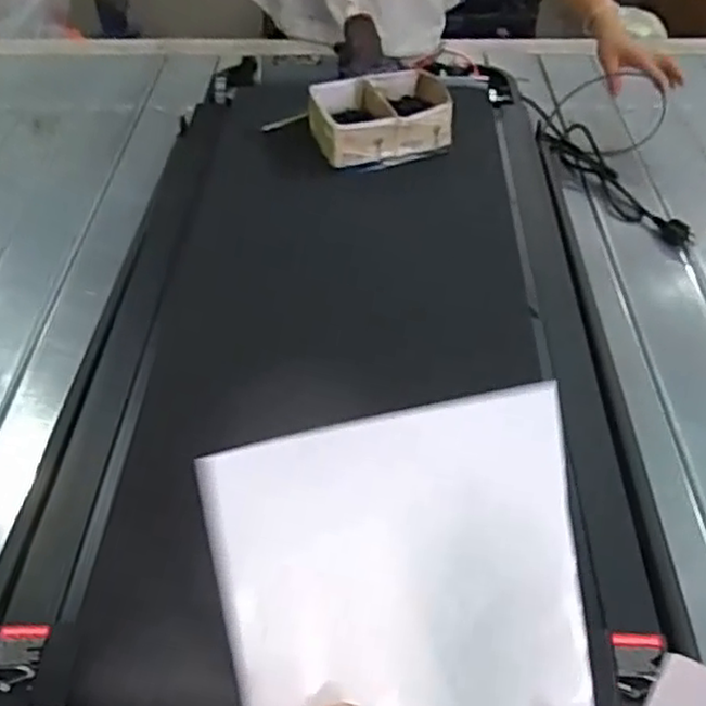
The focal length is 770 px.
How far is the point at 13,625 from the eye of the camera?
0.573 m

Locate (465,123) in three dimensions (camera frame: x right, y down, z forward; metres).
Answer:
(0.167, -0.337, 1.150)

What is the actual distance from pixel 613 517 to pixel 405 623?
1.240 feet

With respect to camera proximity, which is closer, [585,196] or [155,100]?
[585,196]

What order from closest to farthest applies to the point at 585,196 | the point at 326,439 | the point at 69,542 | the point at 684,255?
the point at 326,439 → the point at 69,542 → the point at 684,255 → the point at 585,196

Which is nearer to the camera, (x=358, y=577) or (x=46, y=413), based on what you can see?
(x=358, y=577)

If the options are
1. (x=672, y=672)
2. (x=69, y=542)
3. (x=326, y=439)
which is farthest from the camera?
(x=69, y=542)

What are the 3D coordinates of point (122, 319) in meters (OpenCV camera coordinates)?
(-0.247, -0.035, 0.836)

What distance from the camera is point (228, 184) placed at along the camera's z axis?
3.356 feet

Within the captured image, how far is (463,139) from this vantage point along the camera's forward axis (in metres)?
1.114

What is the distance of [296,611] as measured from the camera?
0.959 feet

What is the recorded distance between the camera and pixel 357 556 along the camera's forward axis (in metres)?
0.308

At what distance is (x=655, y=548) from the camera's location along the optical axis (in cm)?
61.6

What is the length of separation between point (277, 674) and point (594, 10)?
122.0 centimetres

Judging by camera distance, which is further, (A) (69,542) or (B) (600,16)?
(B) (600,16)

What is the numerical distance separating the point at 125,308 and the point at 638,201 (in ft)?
2.419

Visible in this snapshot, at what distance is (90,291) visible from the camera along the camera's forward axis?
1015 mm

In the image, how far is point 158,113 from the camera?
1374mm

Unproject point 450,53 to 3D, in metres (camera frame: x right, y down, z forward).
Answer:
(0.166, -0.503, 1.325)

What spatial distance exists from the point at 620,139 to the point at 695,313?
42.3 centimetres

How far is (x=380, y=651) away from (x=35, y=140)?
126.2 cm

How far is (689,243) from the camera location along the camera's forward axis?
103.5cm

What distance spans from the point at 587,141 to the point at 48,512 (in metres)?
0.987
